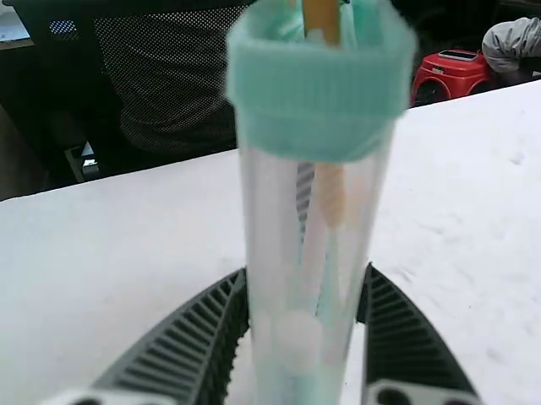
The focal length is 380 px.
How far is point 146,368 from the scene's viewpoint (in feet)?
0.282

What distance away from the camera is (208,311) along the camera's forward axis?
0.106m

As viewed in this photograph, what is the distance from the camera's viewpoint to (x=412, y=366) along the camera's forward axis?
84 millimetres

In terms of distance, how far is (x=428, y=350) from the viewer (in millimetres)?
89

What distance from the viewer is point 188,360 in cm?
9.0

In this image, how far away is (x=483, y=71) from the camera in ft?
4.333

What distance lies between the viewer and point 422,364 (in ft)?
0.277

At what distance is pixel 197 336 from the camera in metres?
0.097

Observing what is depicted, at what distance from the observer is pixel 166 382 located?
8.3 centimetres
